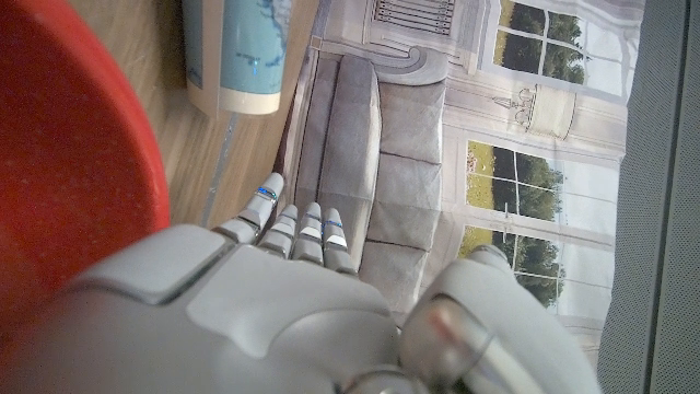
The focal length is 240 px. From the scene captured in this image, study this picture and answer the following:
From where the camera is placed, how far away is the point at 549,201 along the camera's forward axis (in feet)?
2.013

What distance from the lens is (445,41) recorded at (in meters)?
0.615

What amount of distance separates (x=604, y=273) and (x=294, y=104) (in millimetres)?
868

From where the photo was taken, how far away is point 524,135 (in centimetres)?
64.1

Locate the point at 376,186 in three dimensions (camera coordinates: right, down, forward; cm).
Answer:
(5.6, -4.0, 55.4)

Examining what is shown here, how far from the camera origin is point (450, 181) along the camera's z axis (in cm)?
57.9

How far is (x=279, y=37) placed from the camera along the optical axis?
0.158 m

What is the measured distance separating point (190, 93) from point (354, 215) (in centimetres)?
41.1

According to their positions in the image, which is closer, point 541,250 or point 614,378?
point 541,250

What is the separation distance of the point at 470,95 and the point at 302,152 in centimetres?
45.0

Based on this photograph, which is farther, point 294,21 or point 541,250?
point 541,250

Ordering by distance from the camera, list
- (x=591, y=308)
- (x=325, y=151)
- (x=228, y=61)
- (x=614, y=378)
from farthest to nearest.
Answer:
1. (x=614, y=378)
2. (x=591, y=308)
3. (x=325, y=151)
4. (x=228, y=61)

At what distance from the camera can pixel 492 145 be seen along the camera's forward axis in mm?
620

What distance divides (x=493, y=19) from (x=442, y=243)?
55.1 centimetres

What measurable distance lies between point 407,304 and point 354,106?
1.502 ft

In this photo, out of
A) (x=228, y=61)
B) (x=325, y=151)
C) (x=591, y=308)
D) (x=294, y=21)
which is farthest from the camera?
(x=591, y=308)

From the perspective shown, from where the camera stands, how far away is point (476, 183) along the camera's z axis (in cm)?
59.0

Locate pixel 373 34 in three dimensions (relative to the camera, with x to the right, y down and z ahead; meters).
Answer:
(0.053, -0.389, 0.599)

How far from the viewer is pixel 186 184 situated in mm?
213

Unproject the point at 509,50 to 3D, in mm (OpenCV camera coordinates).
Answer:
(409, -372, 632)

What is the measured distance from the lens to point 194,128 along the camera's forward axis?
20.2cm
